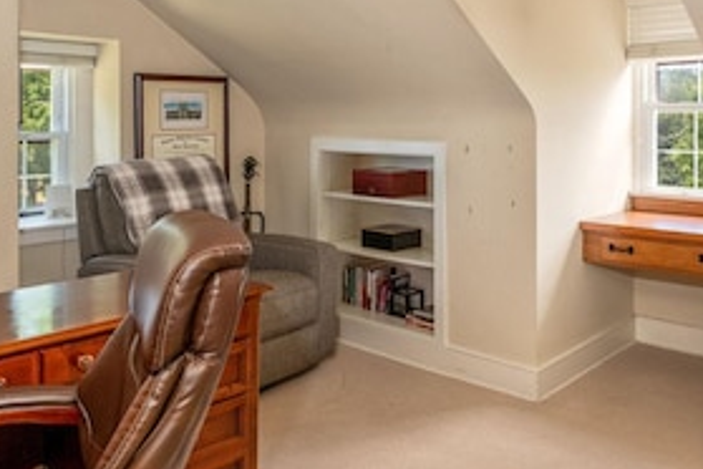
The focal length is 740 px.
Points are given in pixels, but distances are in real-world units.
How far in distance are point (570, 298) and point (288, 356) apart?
1.39 metres

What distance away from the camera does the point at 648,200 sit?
12.6ft

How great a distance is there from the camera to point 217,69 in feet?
15.3

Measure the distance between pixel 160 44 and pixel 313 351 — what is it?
1944mm

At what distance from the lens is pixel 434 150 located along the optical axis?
3.77m

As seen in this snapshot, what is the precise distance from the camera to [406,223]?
454 cm

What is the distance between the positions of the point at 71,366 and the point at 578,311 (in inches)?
95.3

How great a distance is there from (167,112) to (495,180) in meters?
1.99

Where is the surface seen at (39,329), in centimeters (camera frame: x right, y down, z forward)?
(-73, 22, 204)

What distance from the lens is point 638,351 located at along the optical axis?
3.92m

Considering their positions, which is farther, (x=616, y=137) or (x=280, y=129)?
(x=280, y=129)

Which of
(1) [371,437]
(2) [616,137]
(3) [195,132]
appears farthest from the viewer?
(3) [195,132]

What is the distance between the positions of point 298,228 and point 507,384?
1.72 metres

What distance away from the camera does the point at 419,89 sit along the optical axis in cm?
369

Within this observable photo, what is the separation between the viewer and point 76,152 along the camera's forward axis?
439 centimetres

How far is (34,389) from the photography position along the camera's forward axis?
184cm

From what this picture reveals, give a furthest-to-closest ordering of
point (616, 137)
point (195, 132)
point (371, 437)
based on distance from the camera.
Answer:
point (195, 132) → point (616, 137) → point (371, 437)

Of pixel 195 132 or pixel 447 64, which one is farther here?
pixel 195 132

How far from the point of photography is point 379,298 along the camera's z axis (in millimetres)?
4257

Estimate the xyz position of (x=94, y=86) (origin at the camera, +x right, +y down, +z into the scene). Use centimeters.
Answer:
(-136, -83, 438)

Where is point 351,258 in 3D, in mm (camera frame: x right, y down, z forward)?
(33, 129, 4533)

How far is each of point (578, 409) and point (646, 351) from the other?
0.91 m

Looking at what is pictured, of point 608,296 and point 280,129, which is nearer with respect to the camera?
point 608,296
